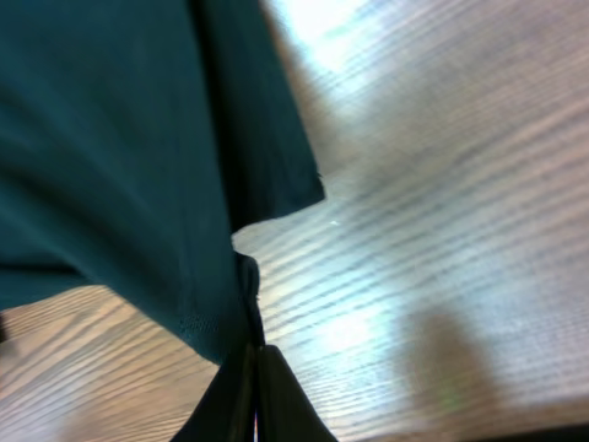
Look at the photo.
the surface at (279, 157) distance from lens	23.2 cm
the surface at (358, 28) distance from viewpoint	21.5 cm
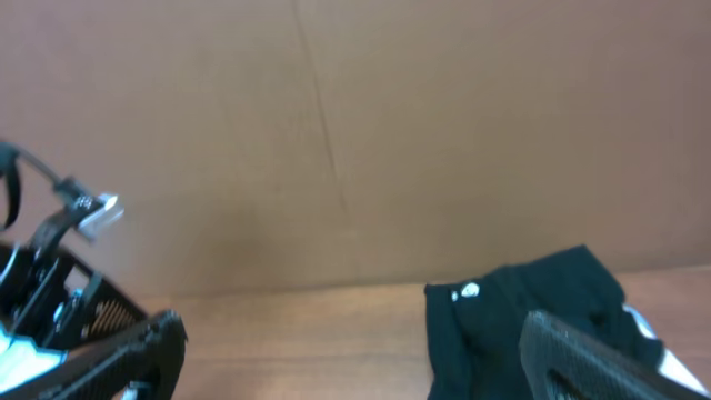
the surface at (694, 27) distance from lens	44.4 cm
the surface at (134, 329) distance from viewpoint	7.8 cm
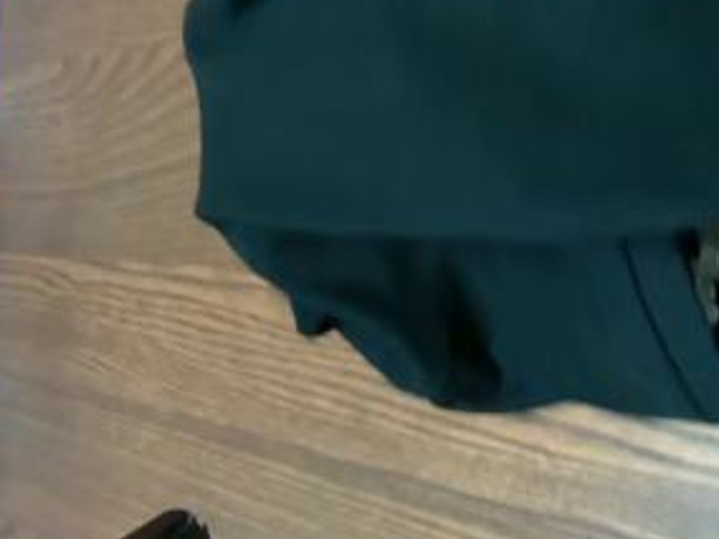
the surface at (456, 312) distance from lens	27.0 cm
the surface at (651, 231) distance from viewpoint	19.0 cm
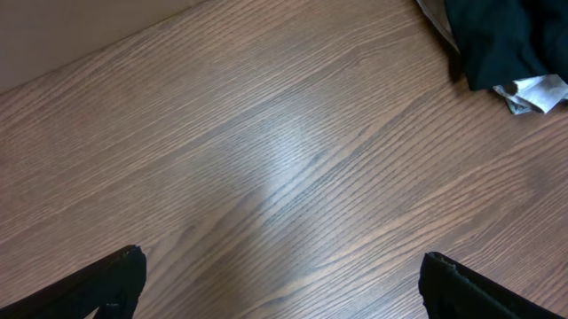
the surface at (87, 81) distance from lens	36.1 cm
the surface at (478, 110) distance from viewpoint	39.6 cm
